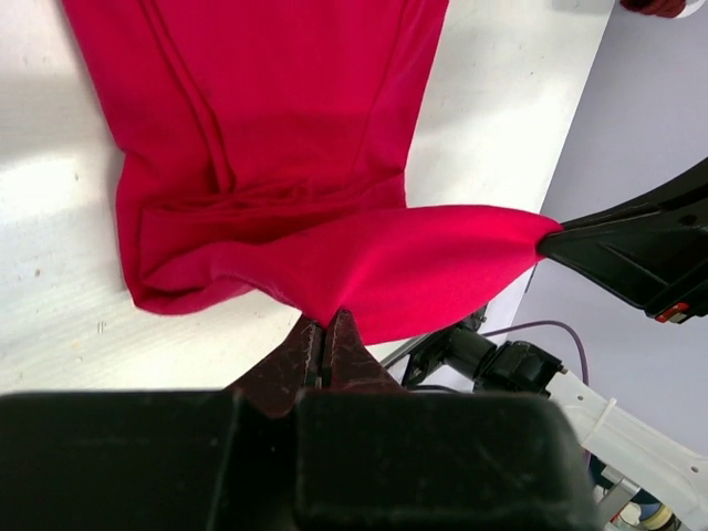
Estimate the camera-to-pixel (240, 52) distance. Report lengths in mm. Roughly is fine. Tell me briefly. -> Pixel (240, 52) sits about 202 mm away.
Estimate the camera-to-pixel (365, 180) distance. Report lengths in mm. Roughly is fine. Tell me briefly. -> Pixel (365, 180) sits about 311 mm away.
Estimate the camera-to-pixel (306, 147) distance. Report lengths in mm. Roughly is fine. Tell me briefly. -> Pixel (306, 147) sits about 257 mm away.
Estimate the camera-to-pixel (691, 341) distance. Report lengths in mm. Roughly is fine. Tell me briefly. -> Pixel (691, 341) sits about 672 mm away.
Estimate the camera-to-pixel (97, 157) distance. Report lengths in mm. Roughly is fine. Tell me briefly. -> Pixel (97, 157) sits about 188 mm away.
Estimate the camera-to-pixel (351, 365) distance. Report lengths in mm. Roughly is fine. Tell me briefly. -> Pixel (351, 365) sits about 94 mm away.
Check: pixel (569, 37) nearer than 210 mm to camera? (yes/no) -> no
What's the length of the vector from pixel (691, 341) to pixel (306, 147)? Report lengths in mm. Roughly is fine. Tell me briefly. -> Approximately 725 mm.
